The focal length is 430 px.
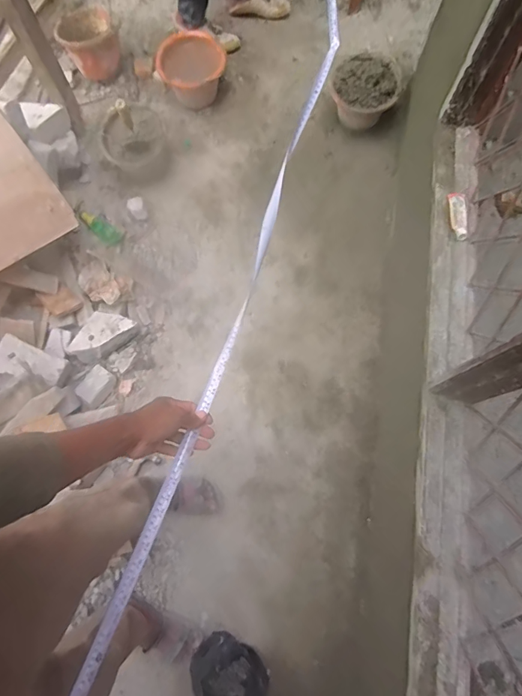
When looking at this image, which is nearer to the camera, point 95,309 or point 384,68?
point 95,309

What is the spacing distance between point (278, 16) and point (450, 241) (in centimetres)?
154.0

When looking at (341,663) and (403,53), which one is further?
(403,53)

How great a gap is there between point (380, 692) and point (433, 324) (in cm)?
97.3

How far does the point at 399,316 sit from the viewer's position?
145.5cm

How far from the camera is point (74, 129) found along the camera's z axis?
164.0cm

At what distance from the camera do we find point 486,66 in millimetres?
1042

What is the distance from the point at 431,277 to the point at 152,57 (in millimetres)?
1503

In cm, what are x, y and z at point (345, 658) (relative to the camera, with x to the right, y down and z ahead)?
(25.6, 93.5, 130.1)

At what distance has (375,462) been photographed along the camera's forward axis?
1419 millimetres

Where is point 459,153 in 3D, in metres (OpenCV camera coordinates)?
(0.539, -0.528, 1.171)

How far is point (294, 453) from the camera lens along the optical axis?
1364mm

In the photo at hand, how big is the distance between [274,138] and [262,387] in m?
0.96

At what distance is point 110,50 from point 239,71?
540 mm

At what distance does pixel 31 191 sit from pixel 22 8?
567 millimetres

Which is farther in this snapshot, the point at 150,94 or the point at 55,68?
the point at 150,94

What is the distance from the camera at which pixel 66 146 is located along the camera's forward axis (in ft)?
4.95

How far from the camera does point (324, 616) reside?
1.26 m

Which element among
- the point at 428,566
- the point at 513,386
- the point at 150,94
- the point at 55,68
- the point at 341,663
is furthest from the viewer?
the point at 150,94

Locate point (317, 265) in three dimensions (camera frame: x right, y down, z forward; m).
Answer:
(0.206, -0.300, 1.574)

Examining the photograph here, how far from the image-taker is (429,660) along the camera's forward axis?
0.85 metres

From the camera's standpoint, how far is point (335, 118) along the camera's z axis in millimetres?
1817

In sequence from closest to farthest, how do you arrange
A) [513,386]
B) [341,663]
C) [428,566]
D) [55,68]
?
[513,386], [428,566], [341,663], [55,68]
